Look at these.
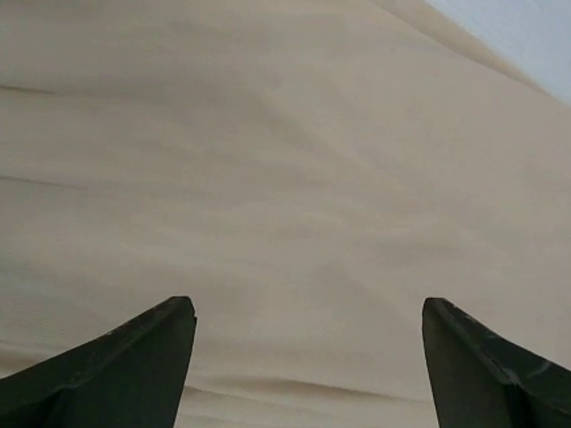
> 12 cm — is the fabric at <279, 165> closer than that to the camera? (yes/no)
No
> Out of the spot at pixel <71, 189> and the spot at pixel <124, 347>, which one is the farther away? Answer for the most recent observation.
Measured from the camera, the farther of the spot at pixel <71, 189> and the spot at pixel <124, 347> is the spot at pixel <71, 189>.
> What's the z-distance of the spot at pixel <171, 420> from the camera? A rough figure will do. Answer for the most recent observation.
The spot at pixel <171, 420> sits 13 cm from the camera.
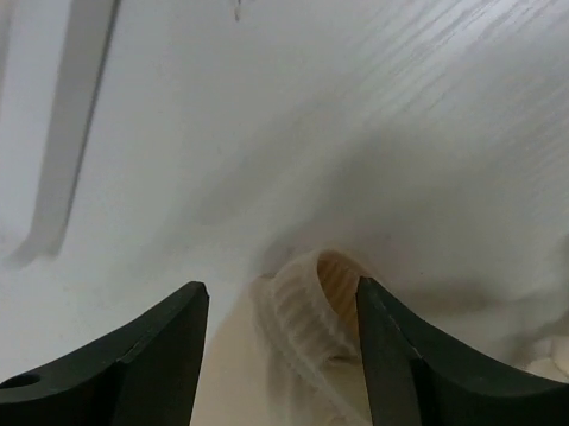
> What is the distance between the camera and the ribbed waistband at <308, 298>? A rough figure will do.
Looking through the camera, the ribbed waistband at <308, 298> is about 16 cm away.
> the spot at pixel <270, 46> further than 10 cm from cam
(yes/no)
Yes
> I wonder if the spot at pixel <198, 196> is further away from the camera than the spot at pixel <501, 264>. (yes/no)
Yes
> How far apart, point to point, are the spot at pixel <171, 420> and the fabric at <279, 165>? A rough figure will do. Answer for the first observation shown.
The distance of the spot at pixel <171, 420> from the fabric at <279, 165> is about 14 cm.
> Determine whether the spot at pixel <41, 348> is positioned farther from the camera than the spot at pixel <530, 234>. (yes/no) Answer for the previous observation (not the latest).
No
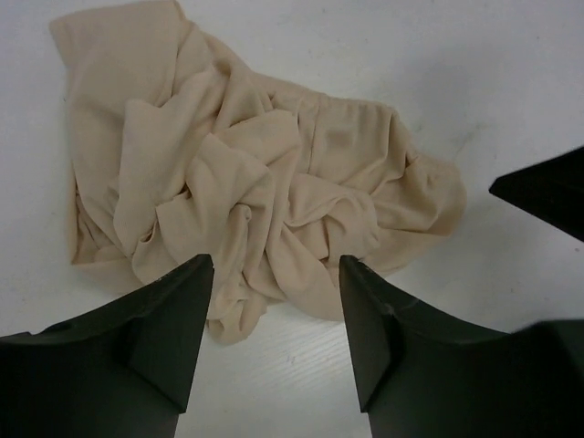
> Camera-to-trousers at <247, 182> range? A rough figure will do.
The z-distance from the camera to the trousers at <247, 182> is 24 cm.
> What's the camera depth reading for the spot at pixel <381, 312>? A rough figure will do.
The camera is separated from the spot at pixel <381, 312> by 9 cm.
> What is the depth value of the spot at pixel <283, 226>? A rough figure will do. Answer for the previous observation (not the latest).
As far as I can tell, the spot at pixel <283, 226> is 18 cm from the camera.
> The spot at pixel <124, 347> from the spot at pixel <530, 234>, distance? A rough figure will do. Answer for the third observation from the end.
The distance from the spot at pixel <124, 347> to the spot at pixel <530, 234> is 28 cm.
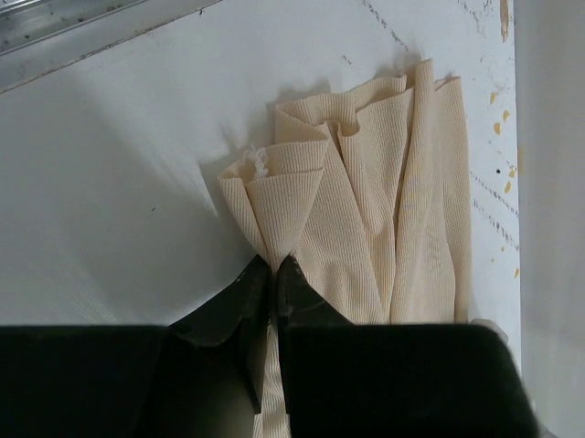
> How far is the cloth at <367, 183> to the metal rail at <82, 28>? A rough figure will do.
Between the cloth at <367, 183> and the metal rail at <82, 28>, the distance is 12 cm.
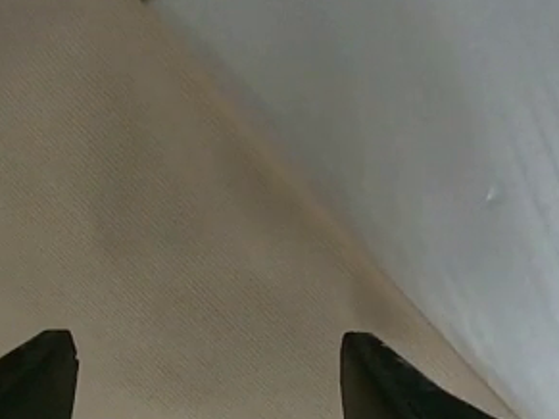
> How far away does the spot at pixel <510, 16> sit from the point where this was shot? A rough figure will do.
Measured from the camera, the spot at pixel <510, 16> is 14 cm away.
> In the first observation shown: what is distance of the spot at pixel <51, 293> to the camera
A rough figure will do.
Seen from the camera, the spot at pixel <51, 293> lies at a depth of 22 cm.
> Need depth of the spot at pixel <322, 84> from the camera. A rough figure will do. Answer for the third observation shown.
The spot at pixel <322, 84> is at a depth of 33 cm.
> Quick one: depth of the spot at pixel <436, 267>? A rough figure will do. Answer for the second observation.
The spot at pixel <436, 267> has a depth from the camera of 16 cm.
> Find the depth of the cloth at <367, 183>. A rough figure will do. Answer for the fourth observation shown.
The cloth at <367, 183> lies at roughly 16 cm from the camera.
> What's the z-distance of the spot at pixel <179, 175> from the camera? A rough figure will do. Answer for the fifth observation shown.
From where the picture was taken, the spot at pixel <179, 175> is about 16 cm away.
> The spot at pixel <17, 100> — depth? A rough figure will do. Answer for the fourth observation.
In camera coordinates, the spot at pixel <17, 100> has a depth of 10 cm.
